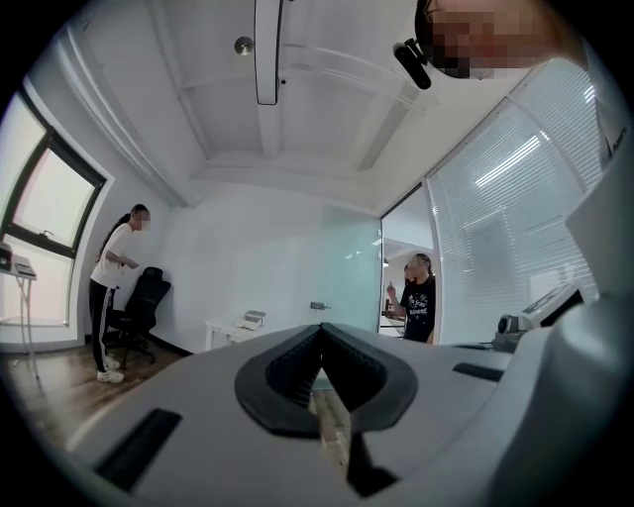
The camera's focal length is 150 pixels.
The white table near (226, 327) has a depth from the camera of 3 ft.
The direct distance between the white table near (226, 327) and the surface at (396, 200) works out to 7 ft.
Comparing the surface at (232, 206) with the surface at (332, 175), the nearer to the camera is the surface at (232, 206).
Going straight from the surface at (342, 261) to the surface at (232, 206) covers 5 ft.
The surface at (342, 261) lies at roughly 6 ft from the camera.
